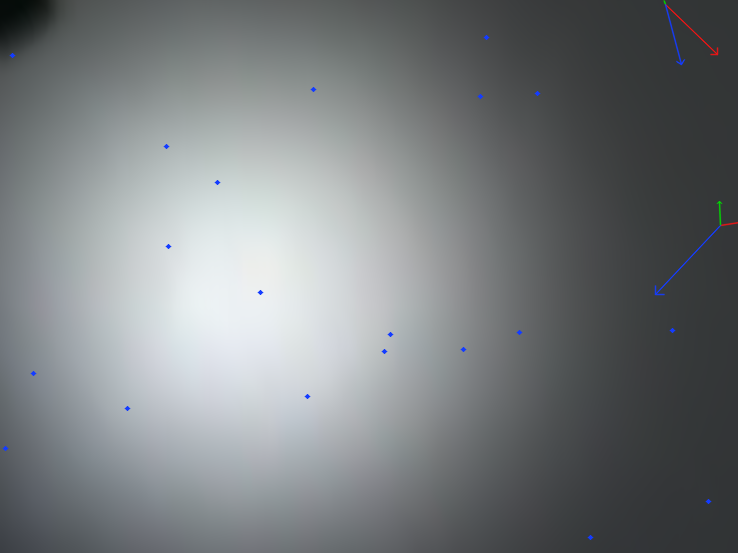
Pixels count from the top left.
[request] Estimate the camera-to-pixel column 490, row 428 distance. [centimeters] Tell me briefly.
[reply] I'd estimate 29.1 centimeters.
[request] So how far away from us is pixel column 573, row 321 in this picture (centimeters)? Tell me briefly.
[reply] Roughly 29.2 centimeters.
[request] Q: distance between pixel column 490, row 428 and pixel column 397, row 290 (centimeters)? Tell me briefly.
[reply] Close to 4.5 centimeters.
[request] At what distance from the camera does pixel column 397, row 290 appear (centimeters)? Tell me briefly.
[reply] It's 28.8 centimeters away.
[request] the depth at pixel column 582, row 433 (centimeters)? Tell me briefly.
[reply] 29.2 centimeters.
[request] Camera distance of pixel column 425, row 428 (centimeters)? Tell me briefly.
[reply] It's roughly 28.9 centimeters from the lens.
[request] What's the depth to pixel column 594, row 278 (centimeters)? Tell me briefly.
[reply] 29.2 centimeters from the camera.
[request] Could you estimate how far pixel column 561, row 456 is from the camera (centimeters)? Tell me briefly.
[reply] The depth is 29.2 centimeters.
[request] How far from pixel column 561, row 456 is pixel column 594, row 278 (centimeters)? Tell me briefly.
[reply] That's roughly 4.9 centimeters.
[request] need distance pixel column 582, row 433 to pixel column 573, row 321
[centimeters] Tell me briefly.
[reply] Around 3.0 centimeters.
